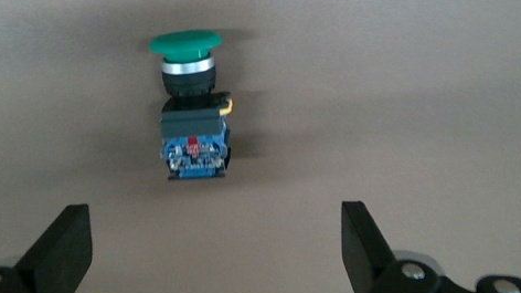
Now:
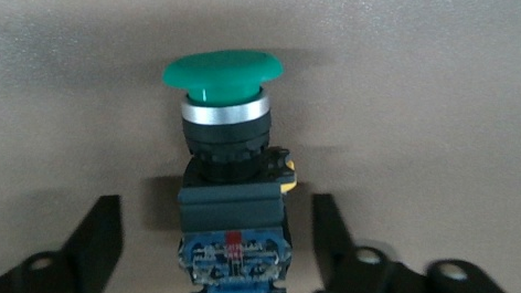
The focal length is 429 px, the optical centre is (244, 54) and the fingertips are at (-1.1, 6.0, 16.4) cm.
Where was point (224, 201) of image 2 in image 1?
[185, 118]
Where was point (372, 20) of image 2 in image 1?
[283, 9]
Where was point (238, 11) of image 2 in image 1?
[193, 3]
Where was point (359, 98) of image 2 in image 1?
[276, 61]
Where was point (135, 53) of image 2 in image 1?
[132, 32]
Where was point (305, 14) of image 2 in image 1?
[237, 5]
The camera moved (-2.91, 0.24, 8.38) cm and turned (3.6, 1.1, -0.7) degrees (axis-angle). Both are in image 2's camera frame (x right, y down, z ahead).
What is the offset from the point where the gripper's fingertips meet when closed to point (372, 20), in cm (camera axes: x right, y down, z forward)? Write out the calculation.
In image 1: (283, 9)
Lens distortion: small
Without the rotation = (283, 9) rotated by (-3.6, -1.1, 0.7) degrees = (275, 37)
Shift in x = 275 - 372 = -97 px
Pixels from centre = 275 - 244 = 31 px
Depth = (focal length * move right - pixels from centre * move ahead) / shift = (429 * (-2.91) - 31 * 8.38) / (-97) = (-1248.39 - 259.78) / (-97) = -1508.17 / (-97) = 15.5 cm
Right of the camera = (x - centre x) * depth / focal length = (372 - 244) * 15.5 / 429 = 4.6 cm
Down from the camera = (y - centre y) * depth / focal length = (20 - 54) * 15.5 / 429 = -1.2 cm
From the fingertips = (right, down, depth) - fingertips = (4.6, -1.2, 15.5) - (-1.1, 6.0, 16.4) = (5.7, -7.2, -0.9) cm
Would closing now pinch that exact spot? no
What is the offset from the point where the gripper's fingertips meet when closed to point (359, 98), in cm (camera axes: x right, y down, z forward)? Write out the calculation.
In image 1: (276, 61)
Lens distortion: small
Without the rotation = (276, 61) rotated by (-3.6, -1.1, 0.7) degrees = (268, 88)
Shift in x = 268 - 359 = -91 px
Pixels from centre = 268 - 244 = 24 px
Depth = (focal length * move right - pixels from centre * move ahead) / shift = (429 * (-2.91) - 24 * 8.38) / (-91) = (-1248.39 - 201.12) / (-91) = -1449.51 / (-91) = 15.9 cm
Right of the camera = (x - centre x) * depth / focal length = (359 - 244) * 15.9 / 429 = 4.3 cm
Down from the camera = (y - centre y) * depth / focal length = (98 - 54) * 15.9 / 429 = 1.6 cm
From the fingertips = (right, down, depth) - fingertips = (4.3, 1.6, 15.9) - (-1.1, 6.0, 16.4) = (5.4, -4.4, -0.5) cm
Would closing now pinch that exact spot? no
